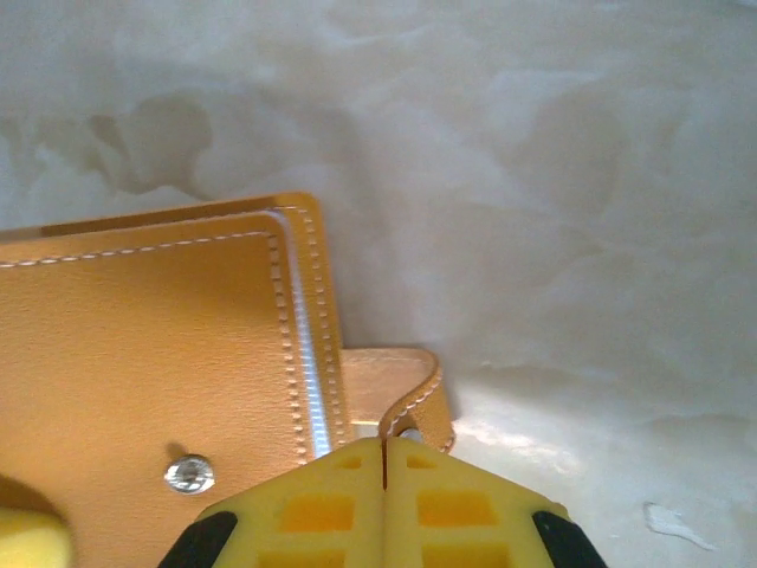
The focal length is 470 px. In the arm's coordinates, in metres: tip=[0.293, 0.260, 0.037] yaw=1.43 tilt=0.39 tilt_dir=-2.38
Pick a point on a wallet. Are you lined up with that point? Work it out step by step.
Wallet: pixel (172, 334)
Where the gripper would land: (398, 433)
Offset right in the picture ≈ -0.038 m
Offset up in the picture ≈ 0.028 m
Picture right, in the arm's axes = (cos(yaw), sin(yaw)) = (cos(1.43), sin(1.43)) = (0.140, 0.990)
Picture up, in the arm's axes = (-sin(yaw), cos(yaw)) = (-0.990, 0.140)
Move = offset right × picture right + offset up × picture up = -0.038 × (0.140, 0.990) + 0.028 × (-0.990, 0.140) = (-0.033, -0.034) m
New position = tip + move = (0.293, 0.260) + (-0.033, -0.034) = (0.260, 0.226) m
Length of the move = √((-0.033)² + (-0.034)²) = 0.047 m
Lined up (within 0.02 m)? 0.047 ≥ 0.02, so no
